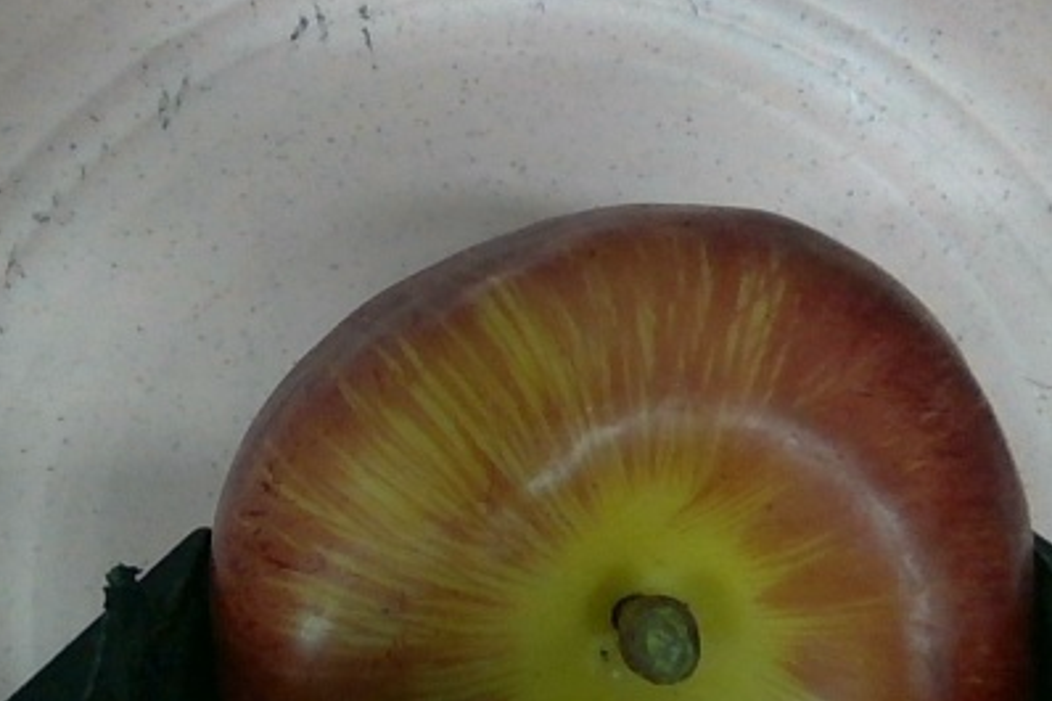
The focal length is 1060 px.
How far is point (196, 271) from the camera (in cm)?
14.9
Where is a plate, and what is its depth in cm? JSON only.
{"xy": [363, 19], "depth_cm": 15.2}
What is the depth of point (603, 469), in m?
0.081
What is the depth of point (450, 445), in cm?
8.1
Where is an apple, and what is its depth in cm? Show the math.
Position in the image: (622, 543)
Edges: (212, 603), (1029, 603)
Size in the image = 1029 - 212 = 817 px
Actual size ≈ 6.7 cm
Distance = focal length * actual size / size in the image = 1060 * 6.7 / 817 = 8.7 cm
